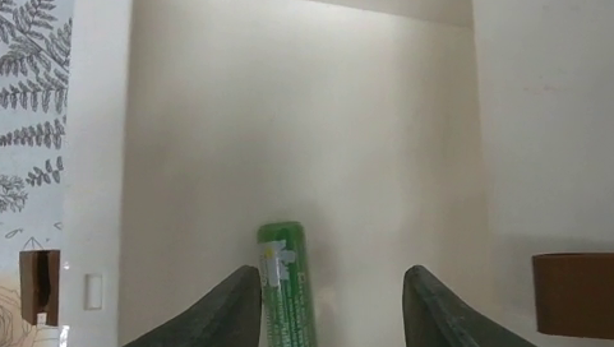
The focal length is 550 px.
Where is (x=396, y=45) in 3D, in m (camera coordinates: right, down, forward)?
(0.040, -0.056, 0.246)

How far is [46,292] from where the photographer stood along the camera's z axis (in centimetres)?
14.6

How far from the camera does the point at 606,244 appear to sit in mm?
130

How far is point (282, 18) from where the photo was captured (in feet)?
0.761

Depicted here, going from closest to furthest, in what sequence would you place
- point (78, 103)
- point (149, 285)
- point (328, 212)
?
point (78, 103), point (149, 285), point (328, 212)

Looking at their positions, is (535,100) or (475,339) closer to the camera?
(475,339)

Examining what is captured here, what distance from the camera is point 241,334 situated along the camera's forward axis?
0.119 meters

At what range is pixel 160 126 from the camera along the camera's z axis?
209 millimetres

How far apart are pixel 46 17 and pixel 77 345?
0.202 meters

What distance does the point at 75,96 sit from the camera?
0.458 ft

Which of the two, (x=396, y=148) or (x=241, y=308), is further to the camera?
(x=396, y=148)

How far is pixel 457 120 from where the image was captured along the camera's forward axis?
25.1 cm

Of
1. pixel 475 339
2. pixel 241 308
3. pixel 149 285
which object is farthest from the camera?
pixel 149 285

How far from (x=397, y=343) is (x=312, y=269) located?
50 millimetres

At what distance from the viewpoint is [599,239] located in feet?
0.434

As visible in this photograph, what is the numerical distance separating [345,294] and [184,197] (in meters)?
0.076

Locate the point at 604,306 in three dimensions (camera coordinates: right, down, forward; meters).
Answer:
(0.071, 0.032, 0.126)

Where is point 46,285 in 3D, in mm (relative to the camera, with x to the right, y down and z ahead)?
(-68, 30, 146)

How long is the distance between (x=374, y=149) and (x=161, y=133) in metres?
0.088

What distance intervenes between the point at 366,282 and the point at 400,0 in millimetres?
119

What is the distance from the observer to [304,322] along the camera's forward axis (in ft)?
0.658

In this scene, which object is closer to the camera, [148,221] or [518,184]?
[518,184]

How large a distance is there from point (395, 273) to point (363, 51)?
97 mm
